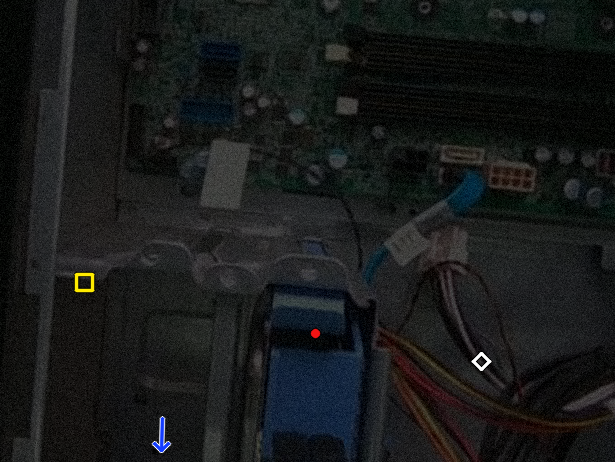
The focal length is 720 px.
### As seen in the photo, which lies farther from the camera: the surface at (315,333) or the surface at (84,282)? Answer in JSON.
{"answer": "surface at (84,282)"}

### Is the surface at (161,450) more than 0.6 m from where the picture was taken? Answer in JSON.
{"answer": false}

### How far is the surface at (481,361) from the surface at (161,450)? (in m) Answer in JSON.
{"answer_m": 0.145}

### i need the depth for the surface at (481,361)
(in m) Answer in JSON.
{"answer_m": 0.288}

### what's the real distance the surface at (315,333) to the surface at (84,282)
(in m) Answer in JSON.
{"answer_m": 0.138}

